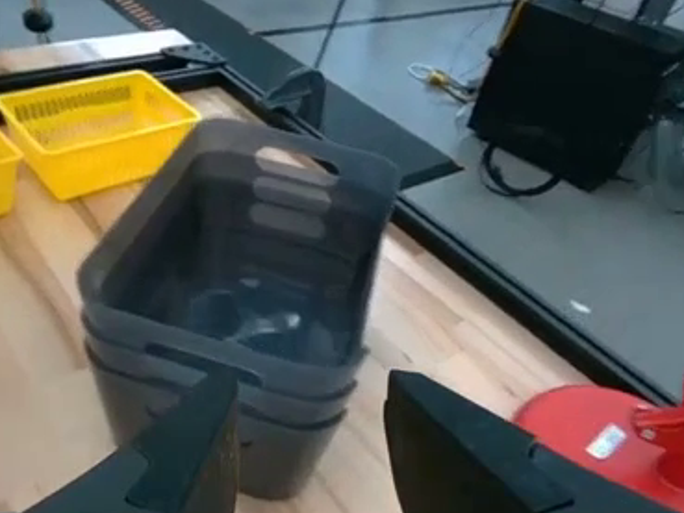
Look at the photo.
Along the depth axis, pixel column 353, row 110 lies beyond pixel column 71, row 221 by 225.6 centimeters.
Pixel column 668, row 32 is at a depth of 236.9 centimeters.
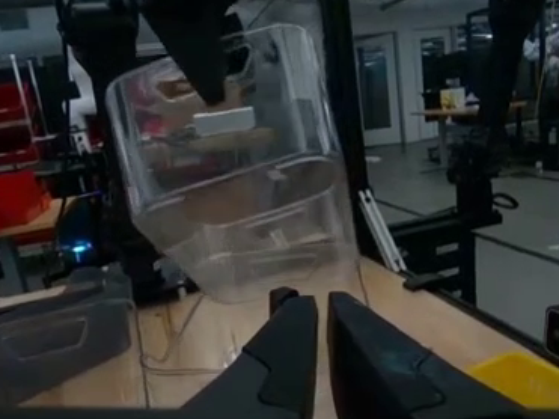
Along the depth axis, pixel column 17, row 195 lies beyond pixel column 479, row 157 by 132.3 centimeters.
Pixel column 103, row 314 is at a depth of 56.9 centimeters.
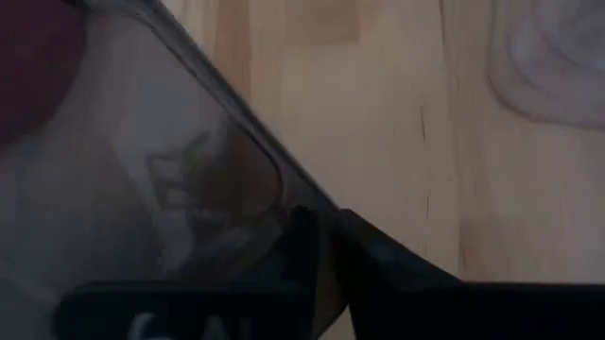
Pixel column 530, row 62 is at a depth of 15.1 centimeters.
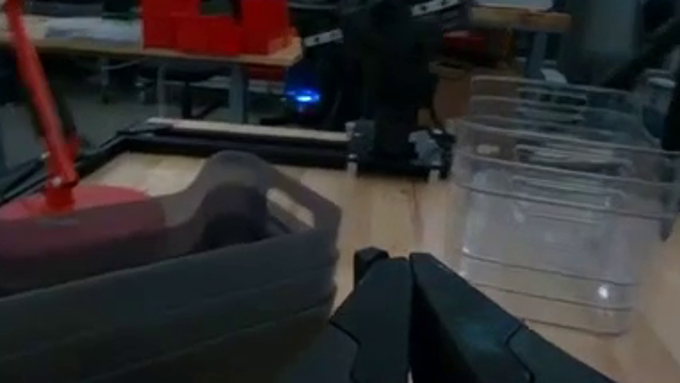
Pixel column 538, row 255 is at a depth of 42.0 centimeters.
